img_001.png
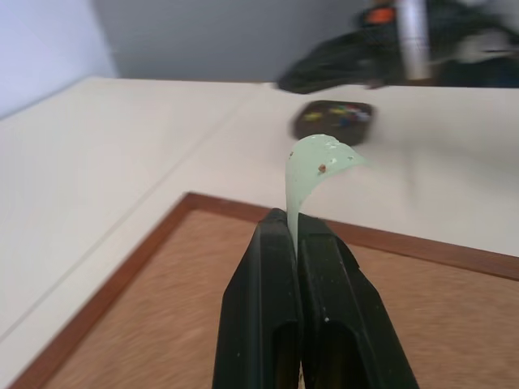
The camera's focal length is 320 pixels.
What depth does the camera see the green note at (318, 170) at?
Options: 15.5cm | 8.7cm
8.7cm
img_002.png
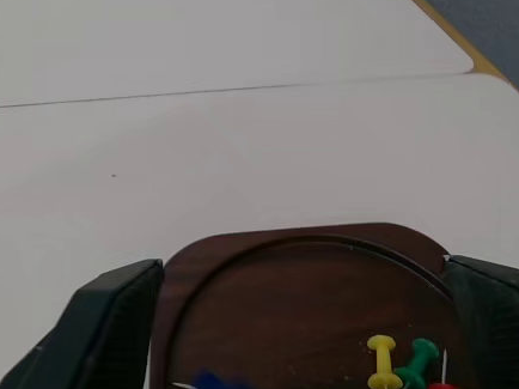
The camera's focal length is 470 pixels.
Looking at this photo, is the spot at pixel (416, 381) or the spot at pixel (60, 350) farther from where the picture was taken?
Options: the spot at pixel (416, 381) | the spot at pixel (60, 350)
the spot at pixel (416, 381)
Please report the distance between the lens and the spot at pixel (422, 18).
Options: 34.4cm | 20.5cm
34.4cm
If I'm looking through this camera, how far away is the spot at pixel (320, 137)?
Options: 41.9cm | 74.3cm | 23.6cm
23.6cm
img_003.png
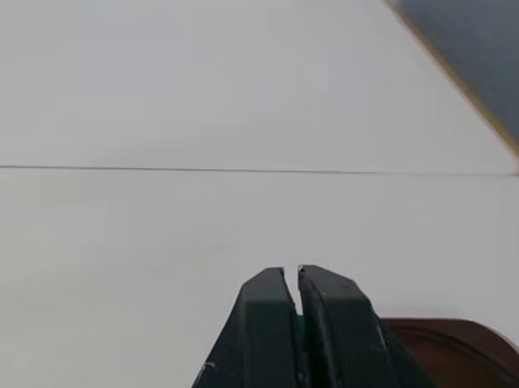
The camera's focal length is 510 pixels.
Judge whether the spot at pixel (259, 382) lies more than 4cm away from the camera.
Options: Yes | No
Yes
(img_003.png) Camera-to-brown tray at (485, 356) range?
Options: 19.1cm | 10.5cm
19.1cm
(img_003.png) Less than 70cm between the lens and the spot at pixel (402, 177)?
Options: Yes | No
Yes
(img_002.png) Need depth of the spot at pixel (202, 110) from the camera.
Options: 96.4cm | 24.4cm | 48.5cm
24.4cm
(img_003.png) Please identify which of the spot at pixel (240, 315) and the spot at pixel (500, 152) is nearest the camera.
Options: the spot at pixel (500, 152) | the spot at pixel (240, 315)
the spot at pixel (240, 315)
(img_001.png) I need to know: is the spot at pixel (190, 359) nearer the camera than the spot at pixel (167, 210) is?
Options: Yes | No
Yes
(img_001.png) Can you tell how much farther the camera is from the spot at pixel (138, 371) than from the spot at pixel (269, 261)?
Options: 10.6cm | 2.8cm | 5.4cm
10.6cm
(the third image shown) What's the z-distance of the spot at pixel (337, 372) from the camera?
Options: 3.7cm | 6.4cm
6.4cm
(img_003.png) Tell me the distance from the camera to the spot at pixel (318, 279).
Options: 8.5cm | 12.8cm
8.5cm
